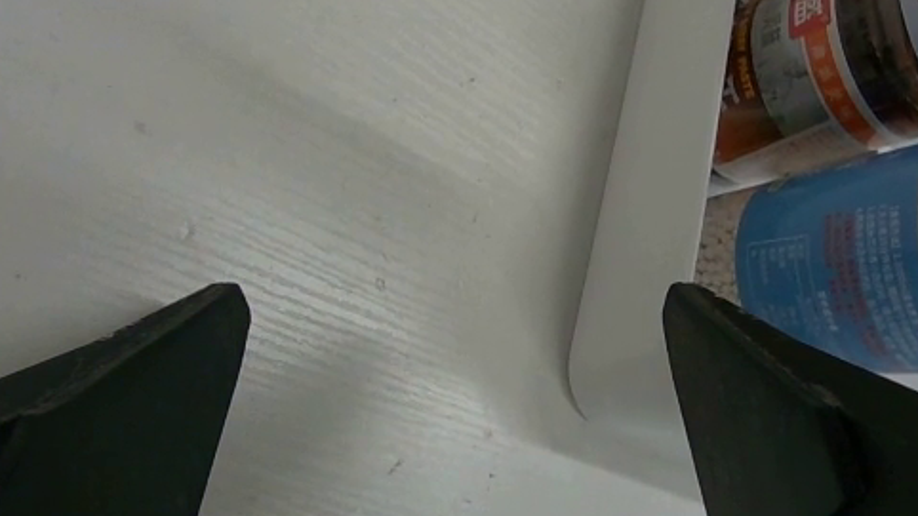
[INFO] the blue label at [829, 269] side relative to gripper (left/right): right
[INFO] gripper advance to level with the blue label at [829, 269]: 26 millimeters
